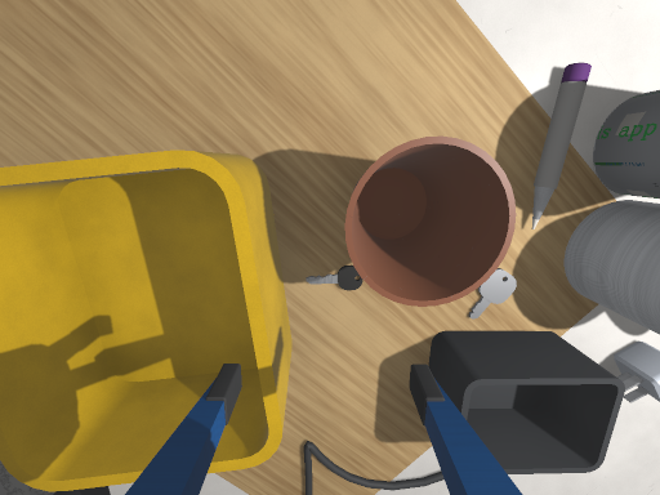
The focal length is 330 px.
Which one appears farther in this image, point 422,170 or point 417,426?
point 417,426

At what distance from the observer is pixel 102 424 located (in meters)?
0.21

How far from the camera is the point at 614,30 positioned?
0.21 metres

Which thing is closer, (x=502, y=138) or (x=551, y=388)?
(x=502, y=138)

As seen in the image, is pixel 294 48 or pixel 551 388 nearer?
pixel 294 48

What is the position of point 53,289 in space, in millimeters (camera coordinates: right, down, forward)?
(-170, 26, 202)

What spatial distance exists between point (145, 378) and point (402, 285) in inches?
8.25

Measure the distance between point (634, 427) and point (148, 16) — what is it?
483mm

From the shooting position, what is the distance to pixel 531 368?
0.21 meters

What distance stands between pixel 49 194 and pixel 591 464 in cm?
39.2

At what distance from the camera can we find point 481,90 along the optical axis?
0.21 metres

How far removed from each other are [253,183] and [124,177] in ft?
0.34

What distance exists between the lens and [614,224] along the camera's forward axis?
21.3cm

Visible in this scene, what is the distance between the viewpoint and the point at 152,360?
24.5 cm

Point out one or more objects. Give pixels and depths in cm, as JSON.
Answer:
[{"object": "marker", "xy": [560, 134], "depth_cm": 20.8}, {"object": "charger", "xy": [640, 370], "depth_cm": 24.4}, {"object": "bin", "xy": [135, 312], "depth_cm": 23.4}, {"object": "cup", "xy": [429, 221], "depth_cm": 21.6}, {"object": "key", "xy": [339, 279], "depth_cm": 23.5}]

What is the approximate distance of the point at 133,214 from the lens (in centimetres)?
21.7

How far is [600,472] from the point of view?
30.0 centimetres

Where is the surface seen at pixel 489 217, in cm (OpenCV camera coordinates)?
(7.8, -1.5, 16.2)
